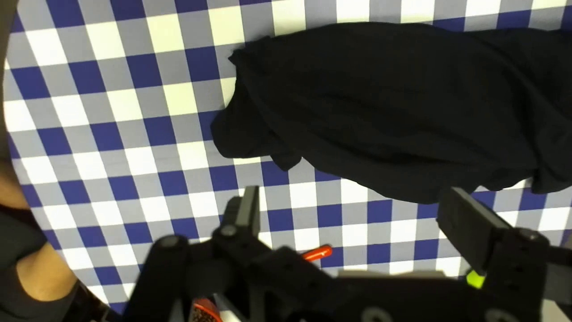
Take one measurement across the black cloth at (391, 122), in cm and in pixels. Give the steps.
True span ≈ 22.5 cm
Opposite edges: (389, 196), (396, 24)
Span in the image = √((396 − 389)² + (196 − 24)²) = 172 px
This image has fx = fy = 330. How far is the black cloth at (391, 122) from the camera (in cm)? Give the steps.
Distance = focal length × true span ÷ span in the image = 330 × 22.5 ÷ 172 = 43.2 cm
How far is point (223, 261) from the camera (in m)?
0.11
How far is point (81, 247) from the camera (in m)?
0.57
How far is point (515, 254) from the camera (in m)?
0.10
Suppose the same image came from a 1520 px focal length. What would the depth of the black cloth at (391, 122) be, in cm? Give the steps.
Distance = focal length × true span ÷ span in the image = 1520 × 22.5 ÷ 172 = 198.8 cm
